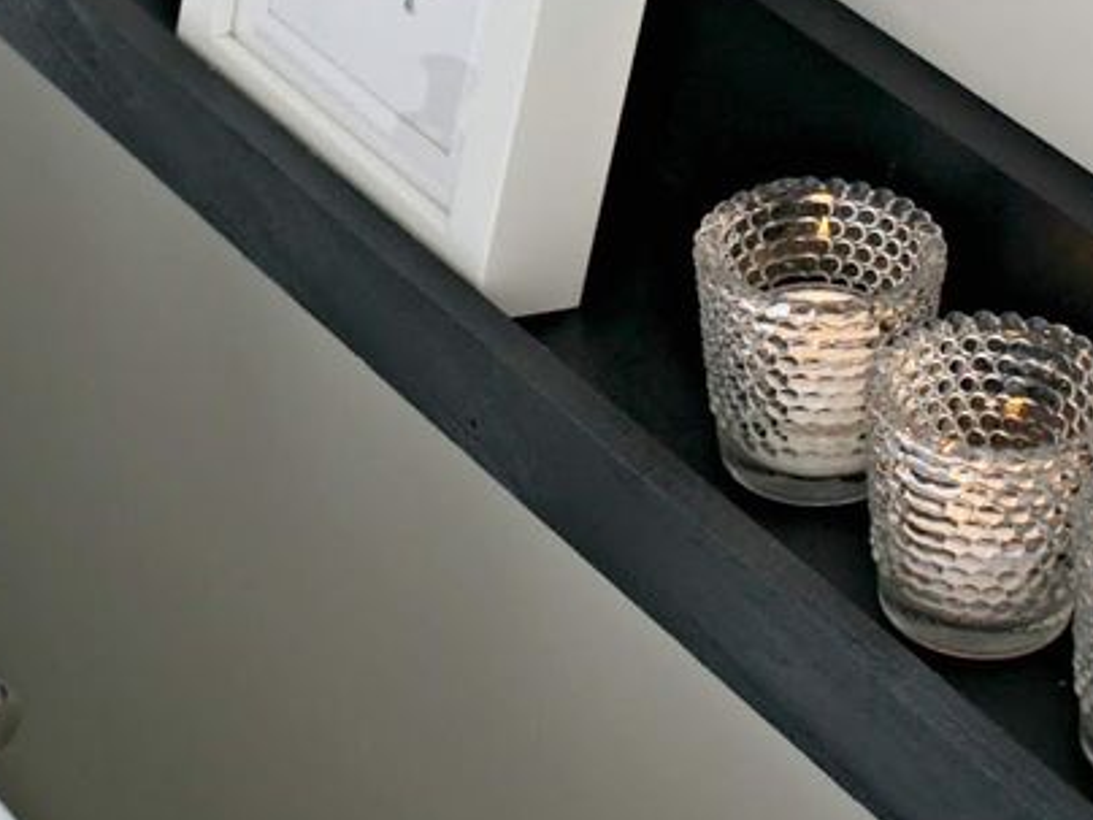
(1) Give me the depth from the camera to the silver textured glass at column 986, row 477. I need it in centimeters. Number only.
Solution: 117.7
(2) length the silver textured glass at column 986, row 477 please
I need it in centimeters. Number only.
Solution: 8.1
